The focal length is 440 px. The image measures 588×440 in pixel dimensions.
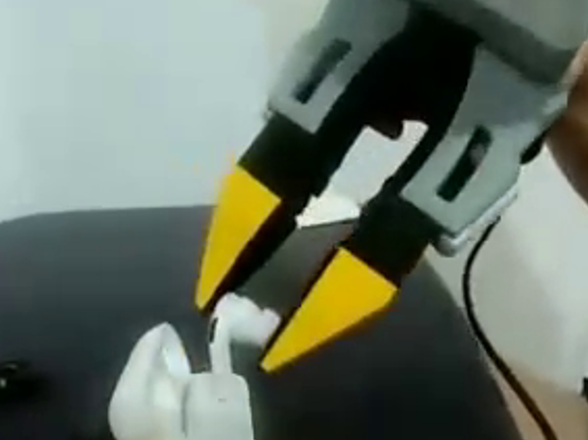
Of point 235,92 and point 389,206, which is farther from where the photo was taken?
point 235,92

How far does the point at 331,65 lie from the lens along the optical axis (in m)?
0.141

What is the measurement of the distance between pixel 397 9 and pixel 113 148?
2.247 feet

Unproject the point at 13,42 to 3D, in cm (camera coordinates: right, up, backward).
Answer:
(-53.3, 36.9, -68.9)

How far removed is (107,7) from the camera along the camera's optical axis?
67.1 cm

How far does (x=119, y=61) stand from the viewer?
2.264ft

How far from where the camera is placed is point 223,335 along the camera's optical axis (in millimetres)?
137

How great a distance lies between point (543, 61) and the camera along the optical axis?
0.111 meters

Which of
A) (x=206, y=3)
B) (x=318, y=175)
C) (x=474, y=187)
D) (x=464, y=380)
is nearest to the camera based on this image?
(x=474, y=187)

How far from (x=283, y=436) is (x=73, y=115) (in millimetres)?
745

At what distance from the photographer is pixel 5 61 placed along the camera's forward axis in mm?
669

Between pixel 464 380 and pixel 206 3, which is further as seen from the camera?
pixel 206 3

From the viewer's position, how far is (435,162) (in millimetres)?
129

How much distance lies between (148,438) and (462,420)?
0.121 metres

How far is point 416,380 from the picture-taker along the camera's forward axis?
0.601 ft

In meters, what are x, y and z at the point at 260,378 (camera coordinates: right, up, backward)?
(-0.014, -0.072, -0.190)

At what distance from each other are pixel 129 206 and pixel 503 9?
729 mm

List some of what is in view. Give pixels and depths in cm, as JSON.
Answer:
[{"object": "white stemmed earphone", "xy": [231, 326], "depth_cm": 13.8}, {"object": "open white charging case", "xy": [179, 411], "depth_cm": 10.7}]
